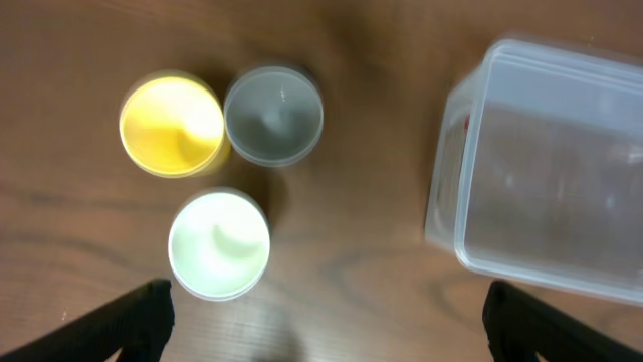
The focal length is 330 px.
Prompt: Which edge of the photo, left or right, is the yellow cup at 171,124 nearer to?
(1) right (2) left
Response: (2)

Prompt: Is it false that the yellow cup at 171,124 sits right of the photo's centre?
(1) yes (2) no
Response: (1)

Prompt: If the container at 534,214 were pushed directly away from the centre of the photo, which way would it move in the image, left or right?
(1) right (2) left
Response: (1)

